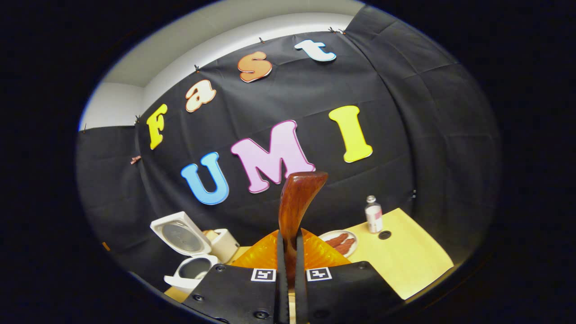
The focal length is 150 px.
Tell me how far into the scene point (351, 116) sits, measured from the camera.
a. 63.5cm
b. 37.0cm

a. 63.5cm

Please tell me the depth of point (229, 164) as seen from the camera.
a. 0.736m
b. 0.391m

a. 0.736m

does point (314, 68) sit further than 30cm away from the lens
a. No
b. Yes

b. Yes

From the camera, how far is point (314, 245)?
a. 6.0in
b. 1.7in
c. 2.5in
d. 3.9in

d. 3.9in

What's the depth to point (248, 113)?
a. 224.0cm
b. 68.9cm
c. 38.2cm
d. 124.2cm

b. 68.9cm

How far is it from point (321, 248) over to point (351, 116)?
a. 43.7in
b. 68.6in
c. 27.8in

c. 27.8in

